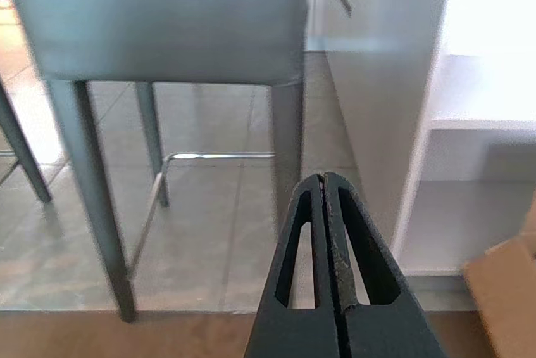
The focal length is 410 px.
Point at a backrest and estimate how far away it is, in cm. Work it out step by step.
Location: (137, 25)
Opposite edges: (24, 26), (304, 26)
Size in pixels = 304 - 24 = 280 px
True size: about 38.1 cm
Depth = focal length * true size / size in pixels = 410 * 38.1 / 280 = 55.8 cm
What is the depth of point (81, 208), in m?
1.22
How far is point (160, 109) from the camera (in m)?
1.78
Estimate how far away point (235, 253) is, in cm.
108.5
